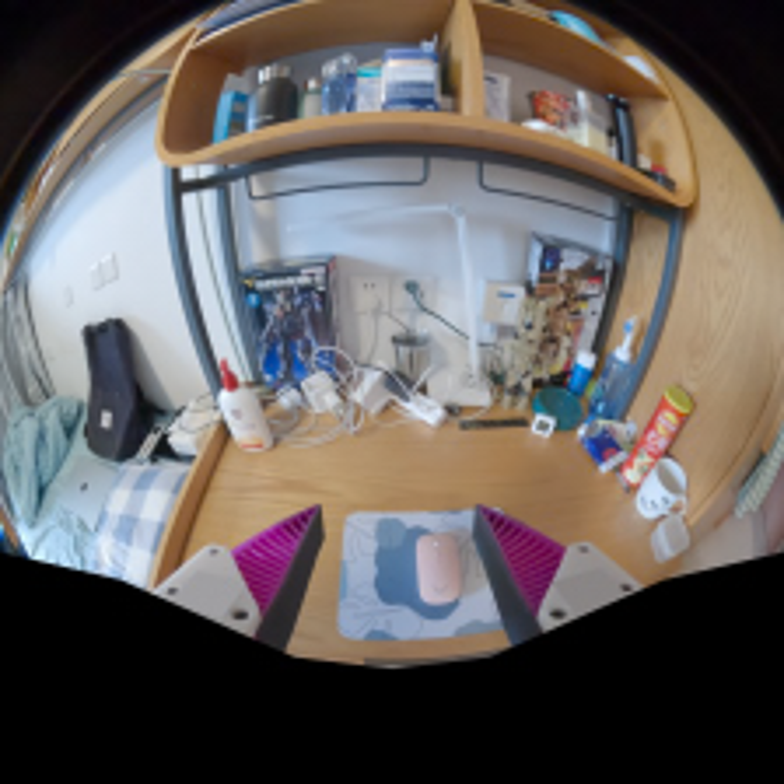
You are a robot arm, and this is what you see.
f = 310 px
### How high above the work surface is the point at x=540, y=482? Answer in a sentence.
Measured up from the work surface, the point at x=540, y=482 is at 0 mm.

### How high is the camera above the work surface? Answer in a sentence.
The camera is 450 mm above the work surface.

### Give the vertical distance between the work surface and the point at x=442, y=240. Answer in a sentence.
Measured up from the work surface, the point at x=442, y=240 is at 335 mm.

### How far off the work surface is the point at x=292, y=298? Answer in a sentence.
Measured up from the work surface, the point at x=292, y=298 is at 243 mm.

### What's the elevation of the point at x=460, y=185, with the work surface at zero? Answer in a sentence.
Measured up from the work surface, the point at x=460, y=185 is at 460 mm.

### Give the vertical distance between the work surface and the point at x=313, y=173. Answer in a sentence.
Measured up from the work surface, the point at x=313, y=173 is at 499 mm.

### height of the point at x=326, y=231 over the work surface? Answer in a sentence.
The point at x=326, y=231 is 364 mm above the work surface.

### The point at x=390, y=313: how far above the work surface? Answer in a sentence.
The point at x=390, y=313 is 167 mm above the work surface.

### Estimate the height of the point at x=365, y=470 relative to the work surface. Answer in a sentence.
Measured up from the work surface, the point at x=365, y=470 is at 0 mm.

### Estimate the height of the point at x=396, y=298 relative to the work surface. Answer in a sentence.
Relative to the work surface, the height of the point at x=396, y=298 is 203 mm.

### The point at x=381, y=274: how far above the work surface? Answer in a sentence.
The point at x=381, y=274 is 260 mm above the work surface.

